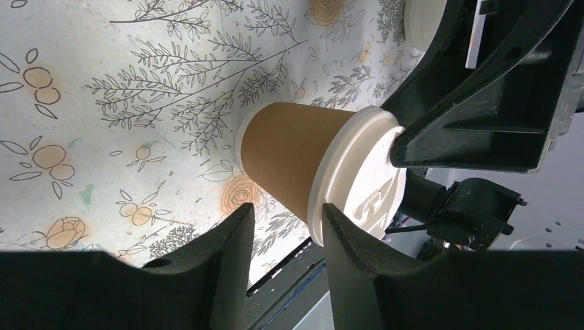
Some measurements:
* **the white plastic lid at (x=359, y=183) lateral displacement from the fingertips (centimetres):** right by 4
* **the tan paper cup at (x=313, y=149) distance from fingertips (centimetres):** 3
* **tool tip to the white plastic lid at (x=359, y=183) along axis (centimetres):** 1
